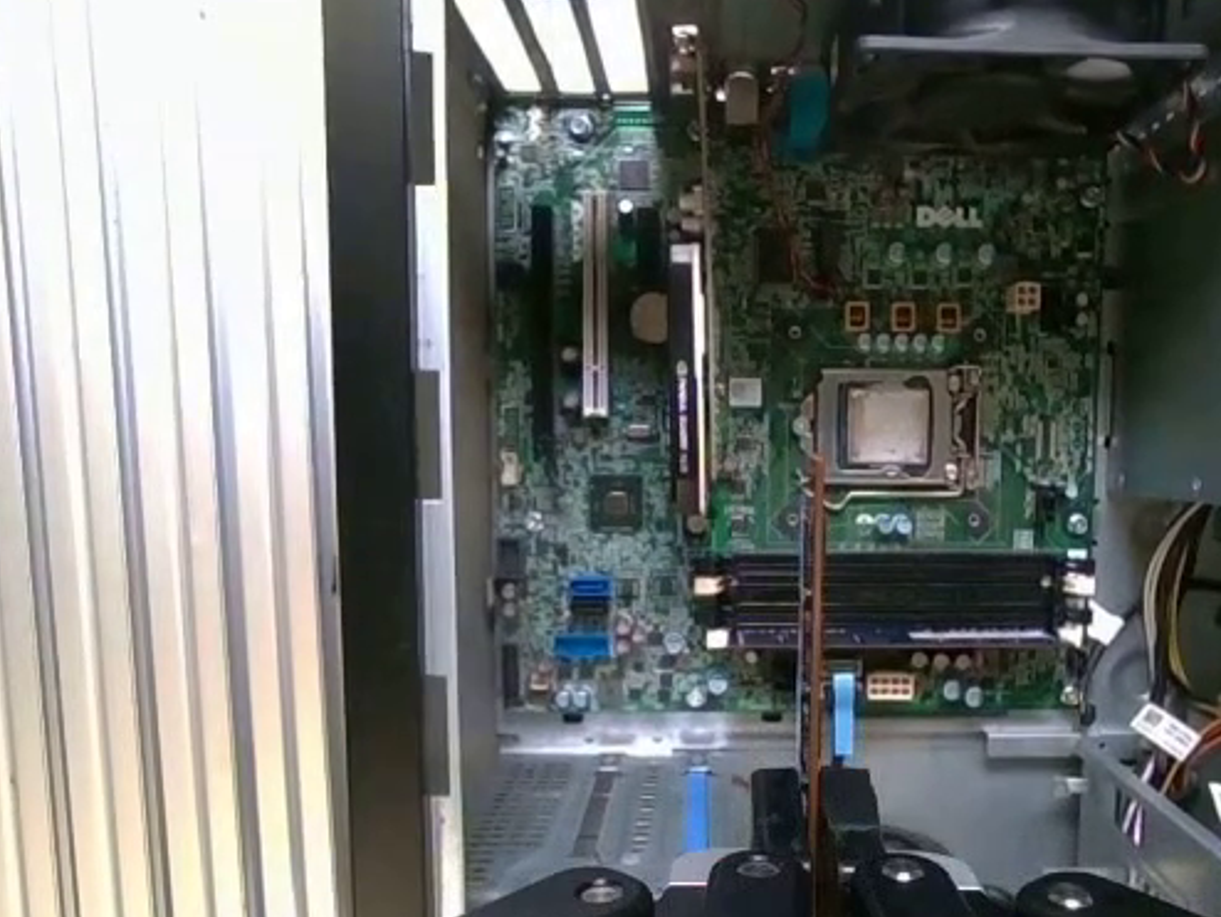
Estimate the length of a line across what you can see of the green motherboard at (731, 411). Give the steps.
Real span ≈ 24.2 cm
Edges: (497, 413), (1093, 408)
Apparent span = sqrt((1093 - 497)^2 + (413 - 408)^2) = 596 px
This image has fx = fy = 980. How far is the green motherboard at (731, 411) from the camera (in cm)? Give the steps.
Depth = focal length * real span / apparent span = 980 * 24.2 / 596 = 39.8 cm
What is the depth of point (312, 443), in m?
0.40
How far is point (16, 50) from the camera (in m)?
0.38
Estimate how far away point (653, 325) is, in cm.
38.4
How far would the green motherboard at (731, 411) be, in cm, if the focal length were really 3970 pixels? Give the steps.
Depth = focal length * real span / apparent span = 3970 * 24.2 / 596 = 161.2 cm
